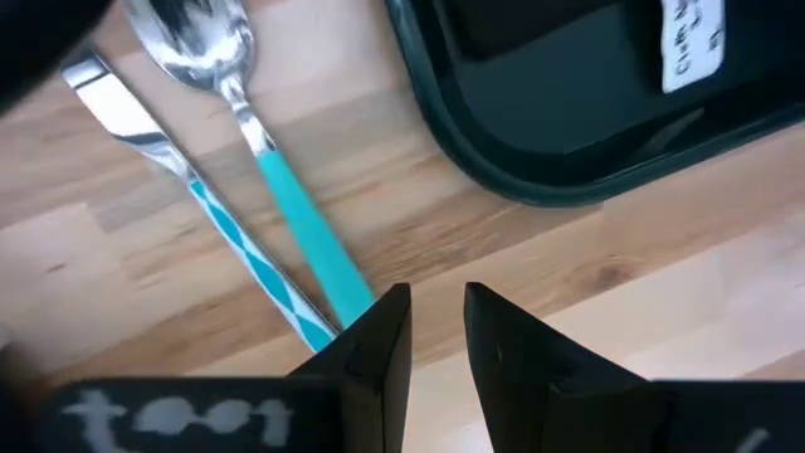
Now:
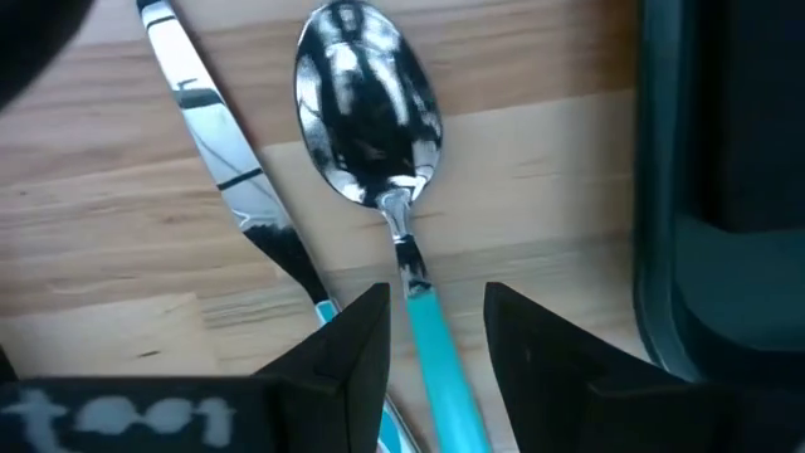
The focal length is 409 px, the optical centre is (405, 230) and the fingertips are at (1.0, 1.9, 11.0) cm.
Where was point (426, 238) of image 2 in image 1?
[263, 114]
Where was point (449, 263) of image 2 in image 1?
[287, 129]
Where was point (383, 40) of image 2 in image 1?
out of view
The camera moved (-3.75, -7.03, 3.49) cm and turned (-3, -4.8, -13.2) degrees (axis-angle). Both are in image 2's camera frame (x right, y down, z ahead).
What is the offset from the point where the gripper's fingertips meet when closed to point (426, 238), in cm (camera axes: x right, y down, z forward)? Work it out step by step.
Match in image 1: (263, 114)
Lens distortion: small
Without the rotation = (263, 114) rotated by (3, 4.8, 13.2) degrees = (330, 68)
Disparity in y = 68 - 238 = -170 px
Pixels from centre = 68 - 230 = -162 px
Depth = (focal length * move down - pixels from centre * move ahead) / disparity = (409 * (-7.03) - (-162) * 3.49) / (-170) = (-2875.27 - (-565.38)) / (-170) = -2309.89 / (-170) = 13.6 cm
Right of the camera = (x - centre x) * depth / focal length = (426 - 405) * 13.6 / 409 = 0.7 cm
Down from the camera = (y - centre y) * depth / focal length = (238 - 230) * 13.6 / 409 = 0.3 cm
Offset = (right, down, depth) - fingertips = (0.7, 0.3, 13.6) - (1.0, 1.9, 11.0) = (-0.3, -1.6, 2.6) cm
If I closed now, would that point be between the fingertips? no
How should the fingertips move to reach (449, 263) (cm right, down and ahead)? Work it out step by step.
Match in image 1: (287, 129)
Lens distortion: small
Without the rotation = (287, 129) rotated by (3, 4.8, 13.2) degrees = (350, 88)
Disparity in y = 88 - 263 = -175 px
Pixels from centre = 88 - 230 = -142 px
Depth = (focal length * move down - pixels from centre * move ahead) / disparity = (409 * (-7.03) - (-142) * 3.49) / (-175) = (-2875.27 - (-495.58)) / (-175) = -2379.69 / (-175) = 13.6 cm
Right of the camera = (x - centre x) * depth / focal length = (449 - 405) * 13.6 / 409 = 1.5 cm
Down from the camera = (y - centre y) * depth / focal length = (263 - 230) * 13.6 / 409 = 1.1 cm
Offset = (right, down, depth) - fingertips = (1.5, 1.1, 13.6) - (1.0, 1.9, 11.0) = (0.5, -0.8, 2.6) cm
If I closed now, would that point be between the fingertips? no
